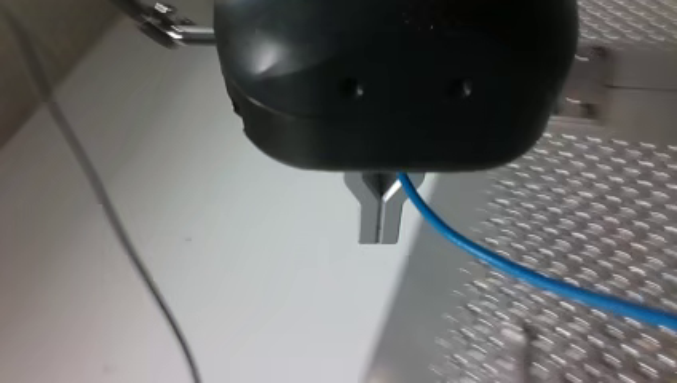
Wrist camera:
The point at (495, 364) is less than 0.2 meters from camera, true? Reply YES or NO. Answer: NO
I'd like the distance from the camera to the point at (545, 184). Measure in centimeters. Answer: 40.9
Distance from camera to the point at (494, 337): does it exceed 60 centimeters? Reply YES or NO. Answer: NO
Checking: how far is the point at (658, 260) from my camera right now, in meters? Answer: 0.345
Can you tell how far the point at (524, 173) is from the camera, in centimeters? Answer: 42.1
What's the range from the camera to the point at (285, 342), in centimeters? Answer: 39.5
